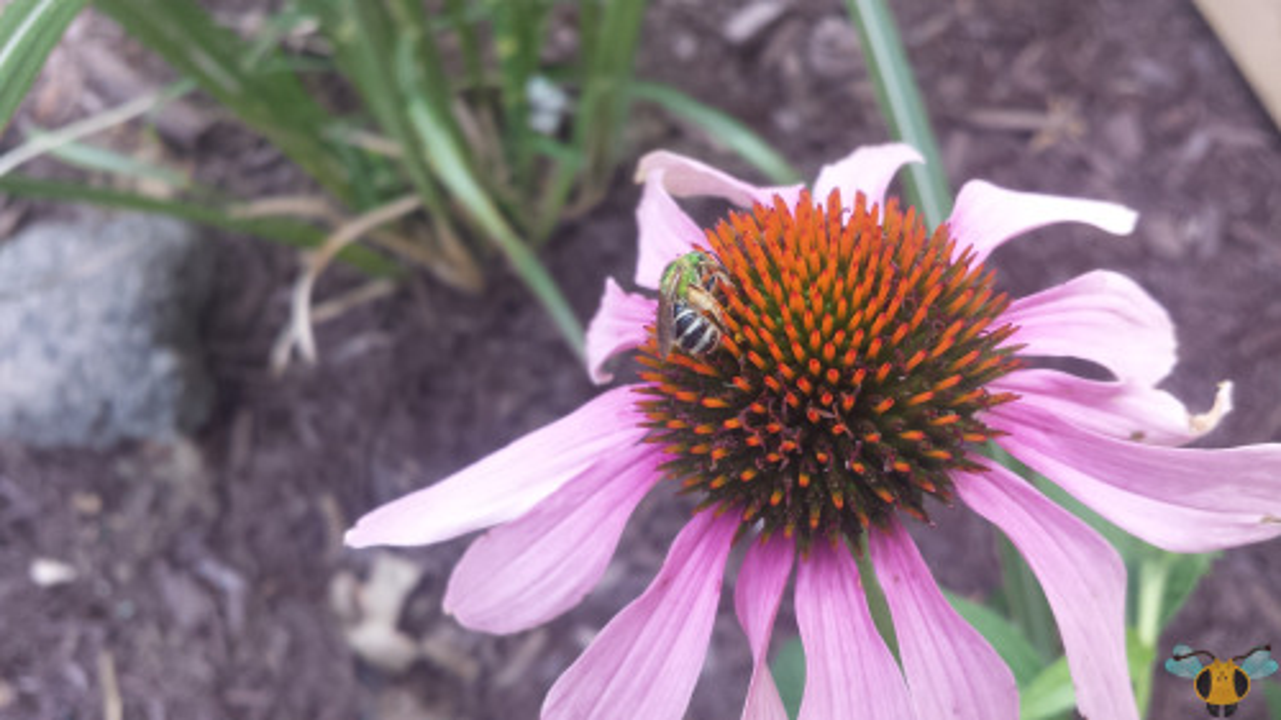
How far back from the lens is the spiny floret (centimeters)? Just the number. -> 14
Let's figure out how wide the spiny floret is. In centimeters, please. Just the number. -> 4
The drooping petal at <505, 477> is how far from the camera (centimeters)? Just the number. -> 14
